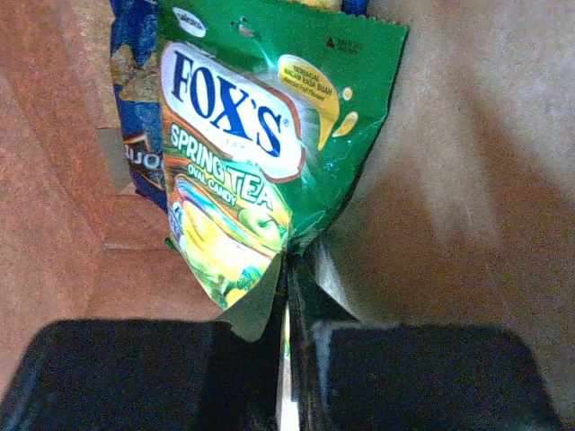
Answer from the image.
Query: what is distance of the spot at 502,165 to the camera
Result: 2.6 inches
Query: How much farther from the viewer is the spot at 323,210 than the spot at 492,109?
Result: 2.5 inches
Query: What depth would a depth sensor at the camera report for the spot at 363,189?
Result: 4.7 inches
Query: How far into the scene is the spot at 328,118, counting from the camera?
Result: 4.4 inches
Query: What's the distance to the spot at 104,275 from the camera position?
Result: 9.5 inches
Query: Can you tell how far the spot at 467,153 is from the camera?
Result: 2.9 inches
